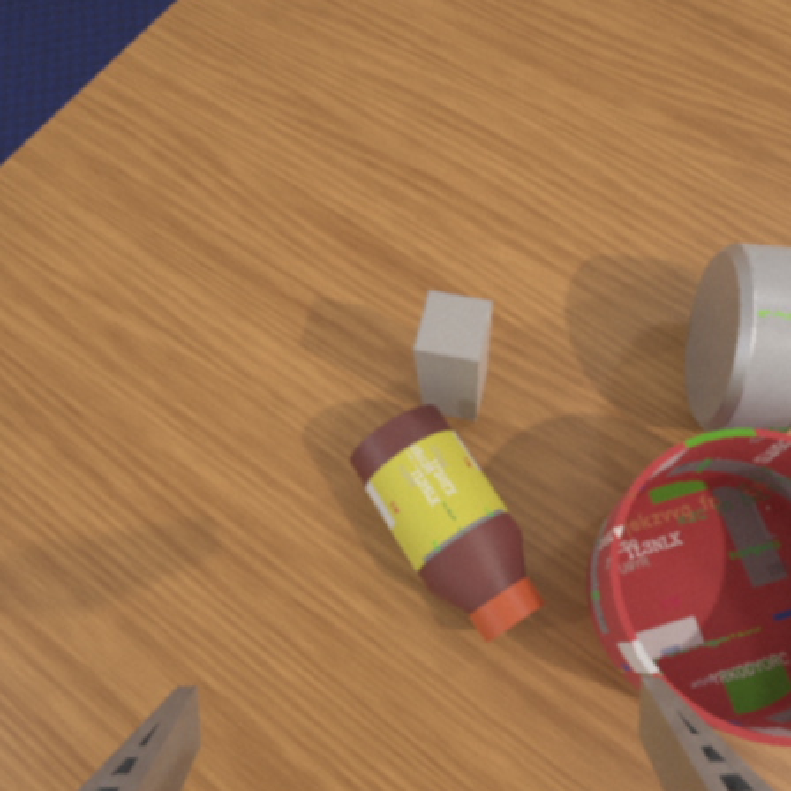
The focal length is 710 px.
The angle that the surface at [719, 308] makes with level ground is 90°.
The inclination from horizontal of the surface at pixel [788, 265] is 24°.
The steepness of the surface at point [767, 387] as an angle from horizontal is 51°.
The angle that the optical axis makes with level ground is 69°.
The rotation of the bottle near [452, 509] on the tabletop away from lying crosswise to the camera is 59°.
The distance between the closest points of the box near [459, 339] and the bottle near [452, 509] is 0.5 cm.
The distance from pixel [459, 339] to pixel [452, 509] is 7.0 cm.
